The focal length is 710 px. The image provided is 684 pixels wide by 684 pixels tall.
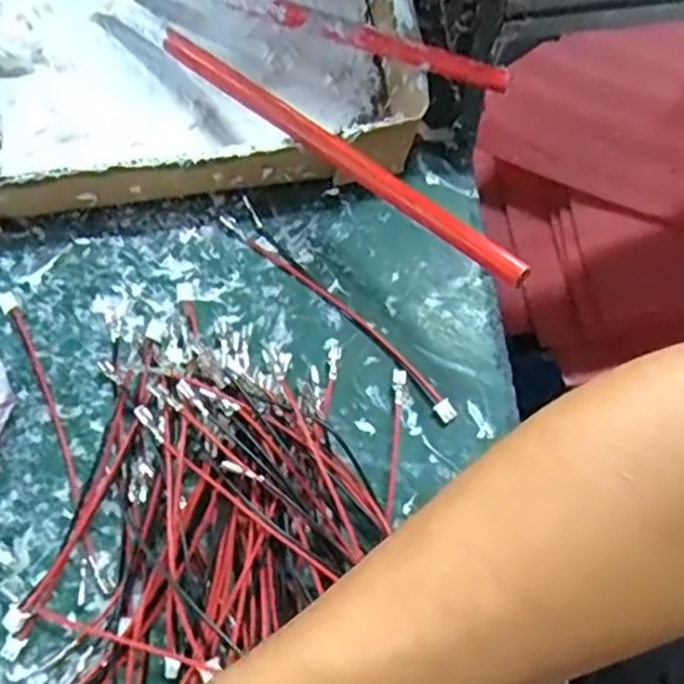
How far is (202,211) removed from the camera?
1.079 feet

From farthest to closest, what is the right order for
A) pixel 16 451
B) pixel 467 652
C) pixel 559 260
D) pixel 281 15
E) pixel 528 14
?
1. pixel 559 260
2. pixel 528 14
3. pixel 281 15
4. pixel 16 451
5. pixel 467 652

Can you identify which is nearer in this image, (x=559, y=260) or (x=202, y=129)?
(x=202, y=129)

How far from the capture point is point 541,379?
2.255 feet

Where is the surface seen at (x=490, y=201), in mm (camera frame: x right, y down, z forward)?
(181, -172, 867)

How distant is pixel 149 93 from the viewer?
1.144 feet

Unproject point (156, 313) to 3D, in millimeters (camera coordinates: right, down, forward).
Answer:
(-81, -12, 311)

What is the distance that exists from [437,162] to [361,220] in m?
0.047

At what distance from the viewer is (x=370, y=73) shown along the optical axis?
0.347 m

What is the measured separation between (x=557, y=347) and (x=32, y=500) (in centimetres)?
68.5

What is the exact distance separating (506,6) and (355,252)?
0.193 meters

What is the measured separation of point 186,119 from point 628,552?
271 millimetres

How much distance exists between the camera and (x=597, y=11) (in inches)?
15.91

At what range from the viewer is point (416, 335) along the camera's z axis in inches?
12.07

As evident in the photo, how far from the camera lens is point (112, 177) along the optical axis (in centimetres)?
30.4

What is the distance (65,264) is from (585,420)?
0.782 ft

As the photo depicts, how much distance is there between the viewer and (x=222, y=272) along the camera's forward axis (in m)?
0.318

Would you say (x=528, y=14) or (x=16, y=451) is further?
(x=528, y=14)

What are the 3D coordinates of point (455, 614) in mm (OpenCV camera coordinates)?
(29, 69, 180)

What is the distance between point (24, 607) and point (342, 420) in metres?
0.140

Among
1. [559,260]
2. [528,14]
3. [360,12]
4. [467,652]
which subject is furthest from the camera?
[559,260]

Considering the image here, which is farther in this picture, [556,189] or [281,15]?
[556,189]

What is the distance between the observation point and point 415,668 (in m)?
0.177
